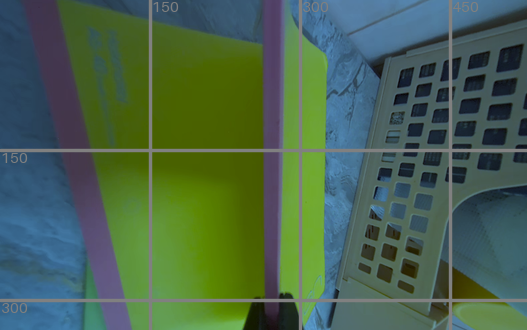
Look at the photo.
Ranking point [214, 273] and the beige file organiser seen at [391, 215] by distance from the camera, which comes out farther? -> beige file organiser seen at [391, 215]
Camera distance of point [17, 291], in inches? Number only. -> 3.8
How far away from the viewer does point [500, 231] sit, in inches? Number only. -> 7.4
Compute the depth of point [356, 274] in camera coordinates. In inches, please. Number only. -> 9.5
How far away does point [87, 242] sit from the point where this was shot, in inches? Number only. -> 4.1
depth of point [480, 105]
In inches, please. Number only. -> 7.8
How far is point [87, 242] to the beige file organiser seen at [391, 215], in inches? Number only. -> 9.9
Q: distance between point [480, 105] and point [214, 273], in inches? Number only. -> 10.3
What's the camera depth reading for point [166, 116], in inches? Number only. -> 4.8
